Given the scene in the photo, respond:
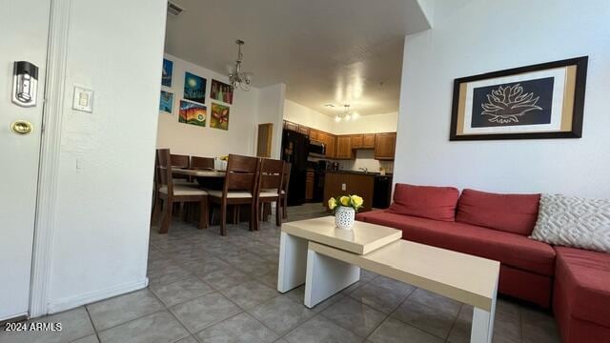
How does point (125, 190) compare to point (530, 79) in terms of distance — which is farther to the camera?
point (530, 79)

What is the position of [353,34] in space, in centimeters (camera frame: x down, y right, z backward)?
(-163, 57, -287)

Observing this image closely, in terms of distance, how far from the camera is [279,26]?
282cm

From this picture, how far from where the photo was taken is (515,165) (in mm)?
2166

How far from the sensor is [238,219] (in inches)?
130

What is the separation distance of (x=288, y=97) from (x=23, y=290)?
5024 millimetres

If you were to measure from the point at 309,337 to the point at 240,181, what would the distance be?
1.95 m

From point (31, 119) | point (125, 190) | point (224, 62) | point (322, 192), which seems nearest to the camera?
point (31, 119)

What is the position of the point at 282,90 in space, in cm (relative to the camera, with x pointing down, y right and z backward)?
(-159, -44, -470)

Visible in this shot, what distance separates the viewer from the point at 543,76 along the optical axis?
2.06 m

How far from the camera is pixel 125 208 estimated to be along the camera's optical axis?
139cm

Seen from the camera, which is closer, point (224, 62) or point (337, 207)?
point (337, 207)

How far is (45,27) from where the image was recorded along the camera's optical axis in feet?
3.68

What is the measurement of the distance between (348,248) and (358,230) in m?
0.32

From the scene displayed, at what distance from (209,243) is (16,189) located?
151 cm

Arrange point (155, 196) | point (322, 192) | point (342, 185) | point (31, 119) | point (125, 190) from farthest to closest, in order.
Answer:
point (322, 192) → point (342, 185) → point (155, 196) → point (125, 190) → point (31, 119)

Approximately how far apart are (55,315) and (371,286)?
178 cm

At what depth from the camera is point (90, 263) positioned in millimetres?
1281

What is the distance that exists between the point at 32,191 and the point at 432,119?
3.12 metres

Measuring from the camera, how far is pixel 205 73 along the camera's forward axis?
4.24m

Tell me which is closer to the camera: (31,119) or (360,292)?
(31,119)

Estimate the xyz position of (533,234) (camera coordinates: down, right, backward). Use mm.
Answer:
(462, 1664, -1755)

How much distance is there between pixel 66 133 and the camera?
1181mm
